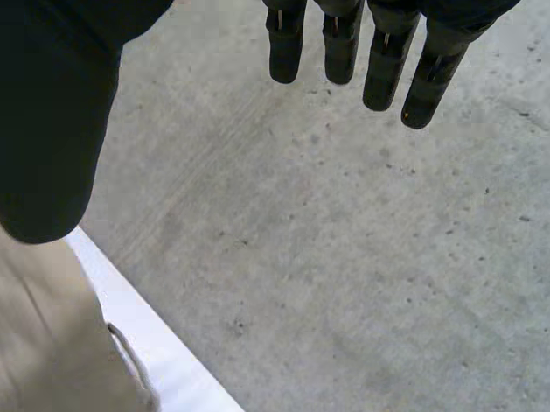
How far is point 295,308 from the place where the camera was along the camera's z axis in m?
0.484

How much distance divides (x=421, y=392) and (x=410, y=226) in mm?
213

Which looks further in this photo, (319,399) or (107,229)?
(107,229)

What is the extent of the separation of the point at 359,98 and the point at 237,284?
334mm

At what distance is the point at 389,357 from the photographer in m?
0.453

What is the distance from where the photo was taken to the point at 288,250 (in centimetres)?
49.9

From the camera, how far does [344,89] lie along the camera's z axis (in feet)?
1.731

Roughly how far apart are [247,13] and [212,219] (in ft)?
1.170

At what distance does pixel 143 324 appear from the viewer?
1.498 feet

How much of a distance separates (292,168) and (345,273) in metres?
0.171

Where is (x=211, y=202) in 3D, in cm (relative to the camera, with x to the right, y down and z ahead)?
(-9.9, -0.5, 53.3)

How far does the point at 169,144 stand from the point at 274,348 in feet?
1.165

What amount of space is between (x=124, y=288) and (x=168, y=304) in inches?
2.67

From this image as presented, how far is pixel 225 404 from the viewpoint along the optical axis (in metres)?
0.445

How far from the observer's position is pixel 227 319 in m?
0.497

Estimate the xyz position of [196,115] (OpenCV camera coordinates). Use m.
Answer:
(-0.129, -0.148, 0.564)

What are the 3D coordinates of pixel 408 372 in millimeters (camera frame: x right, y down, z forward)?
(174, 216, 446)

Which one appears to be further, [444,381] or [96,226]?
[96,226]

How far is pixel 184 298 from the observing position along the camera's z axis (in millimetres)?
513

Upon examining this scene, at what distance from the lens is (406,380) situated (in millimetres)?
444
